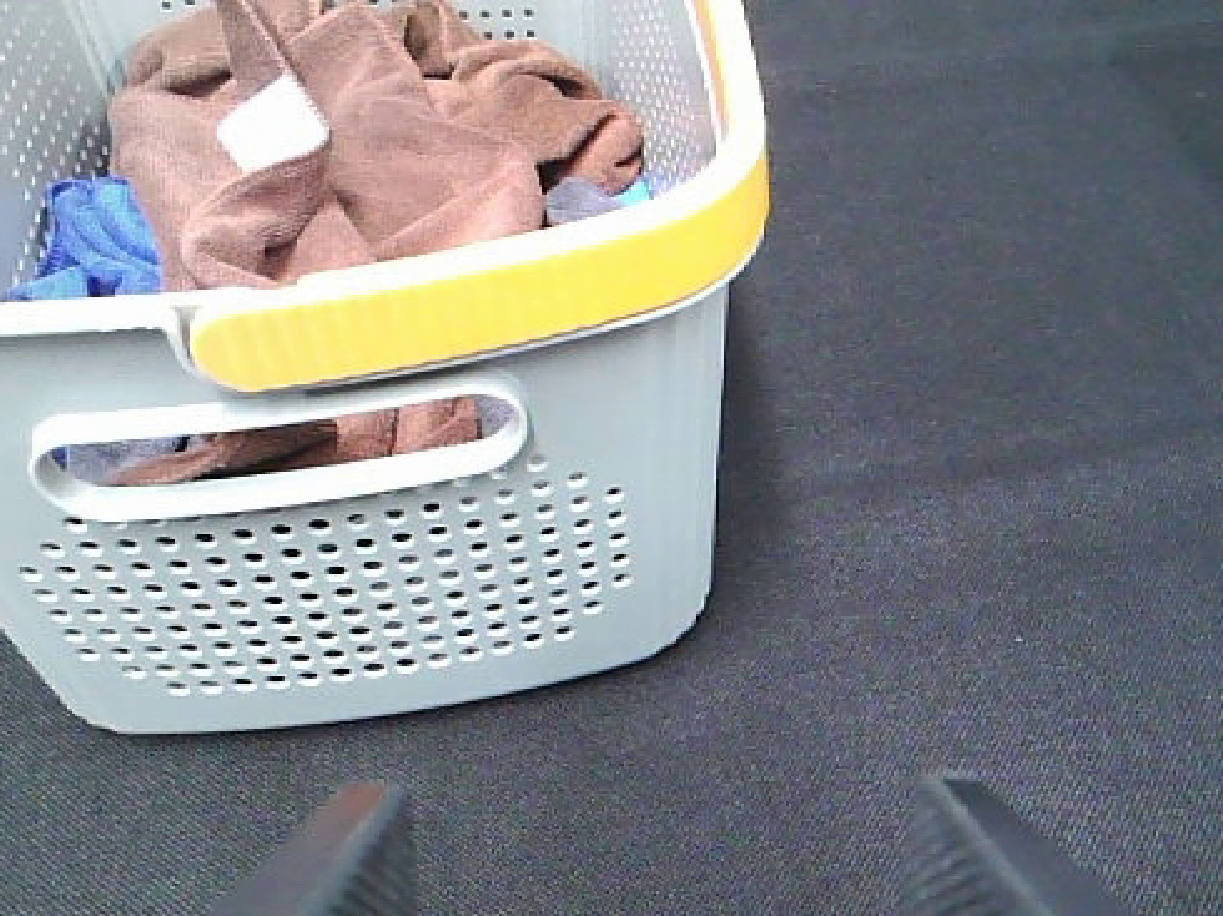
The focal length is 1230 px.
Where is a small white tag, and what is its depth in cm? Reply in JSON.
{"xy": [275, 126], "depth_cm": 44.6}
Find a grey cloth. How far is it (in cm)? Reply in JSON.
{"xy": [1086, 530], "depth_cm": 46.4}
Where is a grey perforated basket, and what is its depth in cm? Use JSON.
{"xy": [537, 555], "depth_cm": 36.6}
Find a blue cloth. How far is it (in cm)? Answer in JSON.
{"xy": [103, 243], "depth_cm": 47.6}
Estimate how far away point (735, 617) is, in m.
0.447
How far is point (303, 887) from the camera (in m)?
0.094
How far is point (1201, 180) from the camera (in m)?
0.603
